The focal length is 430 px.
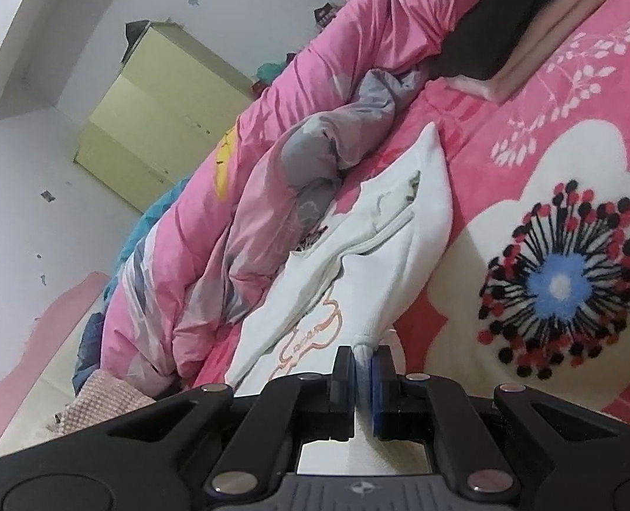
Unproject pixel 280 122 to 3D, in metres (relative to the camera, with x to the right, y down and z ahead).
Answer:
(-0.075, -0.274, 0.872)

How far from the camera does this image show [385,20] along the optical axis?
2.611 feet

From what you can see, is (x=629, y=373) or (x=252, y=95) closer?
(x=629, y=373)

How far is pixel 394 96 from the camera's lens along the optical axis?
0.815m

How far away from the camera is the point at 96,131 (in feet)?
8.084

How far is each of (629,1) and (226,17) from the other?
8.928 feet

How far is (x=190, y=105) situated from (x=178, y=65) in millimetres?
254

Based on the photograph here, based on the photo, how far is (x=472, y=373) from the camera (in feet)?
0.940

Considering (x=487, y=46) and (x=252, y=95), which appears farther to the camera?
(x=252, y=95)

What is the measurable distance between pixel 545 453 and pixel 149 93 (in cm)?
273.0

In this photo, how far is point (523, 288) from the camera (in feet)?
0.888

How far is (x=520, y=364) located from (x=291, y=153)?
0.605 metres

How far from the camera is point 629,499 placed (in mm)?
42

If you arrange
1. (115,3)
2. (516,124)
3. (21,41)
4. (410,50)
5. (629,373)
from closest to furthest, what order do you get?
(629,373) → (516,124) → (410,50) → (21,41) → (115,3)

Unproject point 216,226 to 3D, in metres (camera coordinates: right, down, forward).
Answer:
(-0.210, -0.060, 0.914)

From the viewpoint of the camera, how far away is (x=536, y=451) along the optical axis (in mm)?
61

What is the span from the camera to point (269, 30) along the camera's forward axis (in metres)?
2.555

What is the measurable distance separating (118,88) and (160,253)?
1.957m

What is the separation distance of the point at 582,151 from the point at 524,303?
0.121 metres

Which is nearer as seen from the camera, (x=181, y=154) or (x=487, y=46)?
(x=487, y=46)

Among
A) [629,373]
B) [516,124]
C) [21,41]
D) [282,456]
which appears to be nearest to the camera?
[282,456]

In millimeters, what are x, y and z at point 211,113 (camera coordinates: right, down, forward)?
(-619, -829, 2438)

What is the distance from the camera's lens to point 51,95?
9.243ft
